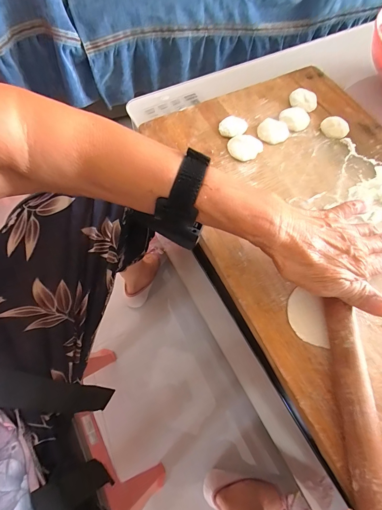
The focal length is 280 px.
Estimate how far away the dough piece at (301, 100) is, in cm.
40.2
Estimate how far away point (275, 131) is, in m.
0.371
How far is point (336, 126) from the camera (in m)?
0.372
